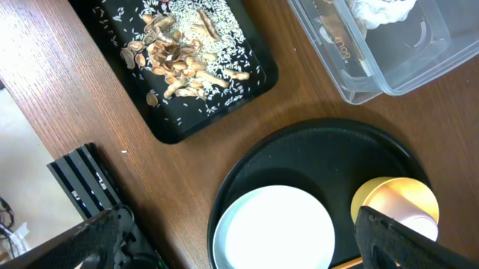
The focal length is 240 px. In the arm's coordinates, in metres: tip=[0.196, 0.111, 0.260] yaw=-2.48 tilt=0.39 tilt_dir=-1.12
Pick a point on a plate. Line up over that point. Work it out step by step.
Plate: at (273, 228)
Where the gripper would land: (224, 143)
Offset right in the picture ≈ 0.078 m
Offset up in the picture ≈ -0.133 m
Picture right, in the arm's axes = (cos(yaw), sin(yaw)) = (cos(-2.48), sin(-2.48)) = (-0.789, -0.614)
Picture up, in the arm's axes = (-sin(yaw), cos(yaw)) = (0.614, -0.789)
Move = offset right · picture right + offset up · picture up = 0.078 · (-0.789, -0.614) + (-0.133) · (0.614, -0.789) = (-0.143, 0.057) m
Goal = tip + move = (0.196, 0.111) + (-0.143, 0.057) = (0.053, 0.168) m
Length of the move = √((-0.143)² + 0.057²) = 0.154 m
Already lined up (within 0.02 m)? 0.154 ≥ 0.02, so no
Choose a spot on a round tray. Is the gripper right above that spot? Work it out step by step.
Round tray: at (299, 149)
Where the gripper would land: (224, 143)
Offset right in the picture ≈ 0.115 m
Offset up in the picture ≈ -0.008 m
Picture right, in the arm's axes = (cos(yaw), sin(yaw)) = (cos(-2.48), sin(-2.48)) = (-0.789, -0.614)
Picture up, in the arm's axes = (-sin(yaw), cos(yaw)) = (0.614, -0.789)
Move = offset right · picture right + offset up · picture up = 0.115 · (-0.789, -0.614) + (-0.008) · (0.614, -0.789) = (-0.096, -0.064) m
Goal = tip + move = (0.196, 0.111) + (-0.096, -0.064) = (0.100, 0.047) m
Length of the move = √((-0.096)² + (-0.064)²) = 0.115 m
Lined up (within 0.02 m)? 0.115 ≥ 0.02, so no
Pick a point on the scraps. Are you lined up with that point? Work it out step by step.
Scraps: at (179, 56)
Where the gripper would land: (224, 143)
Offset right in the picture ≈ -0.064 m
Offset up in the picture ≈ 0.125 m
Picture right, in the arm's axes = (cos(yaw), sin(yaw)) = (cos(-2.48), sin(-2.48)) = (-0.789, -0.614)
Picture up, in the arm's axes = (-sin(yaw), cos(yaw)) = (0.614, -0.789)
Move = offset right · picture right + offset up · picture up = -0.064 · (-0.789, -0.614) + 0.125 · (0.614, -0.789) = (0.127, -0.059) m
Goal = tip + move = (0.196, 0.111) + (0.127, -0.059) = (0.323, 0.052) m
Length of the move = √(0.127² + (-0.059)²) = 0.140 m
Lined up (within 0.02 m)? 0.140 ≥ 0.02, so no
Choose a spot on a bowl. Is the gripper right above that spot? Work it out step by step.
Bowl: at (374, 194)
Where the gripper would land: (224, 143)
Offset right in the picture ≈ 0.215 m
Offset up in the picture ≈ -0.069 m
Picture right, in the arm's axes = (cos(yaw), sin(yaw)) = (cos(-2.48), sin(-2.48)) = (-0.789, -0.614)
Picture up, in the arm's axes = (-sin(yaw), cos(yaw)) = (0.614, -0.789)
Move = offset right · picture right + offset up · picture up = 0.215 · (-0.789, -0.614) + (-0.069) · (0.614, -0.789) = (-0.212, -0.078) m
Goal = tip + move = (0.196, 0.111) + (-0.212, -0.078) = (-0.016, 0.033) m
Length of the move = √((-0.212)² + (-0.078)²) = 0.226 m
Lined up (within 0.02 m)? 0.226 ≥ 0.02, so no
